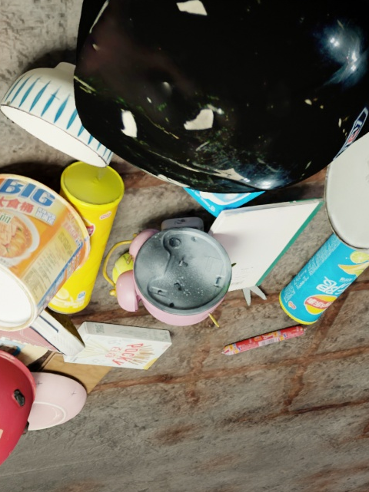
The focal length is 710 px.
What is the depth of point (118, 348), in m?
1.112
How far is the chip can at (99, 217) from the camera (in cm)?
85.4
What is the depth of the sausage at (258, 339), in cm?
122.0
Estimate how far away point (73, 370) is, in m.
1.161
